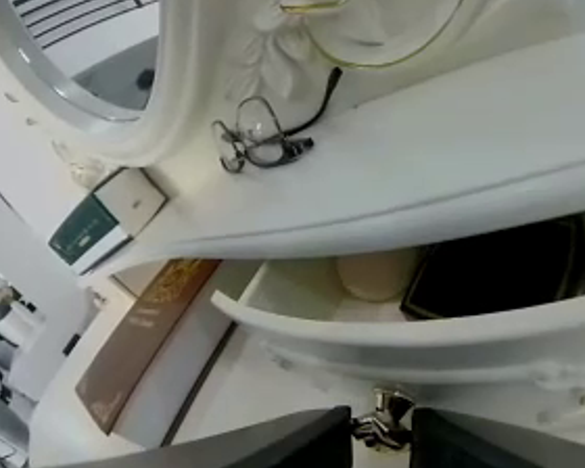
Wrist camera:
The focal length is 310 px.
the surface at (243, 3) depth estimate = 7.7 inches
camera depth of the surface at (138, 7) = 11.5 inches
range to the surface at (354, 1) = 6.2 inches
the surface at (270, 80) depth (from camera) = 9.1 inches
measured depth of the surface at (452, 24) = 5.4 inches
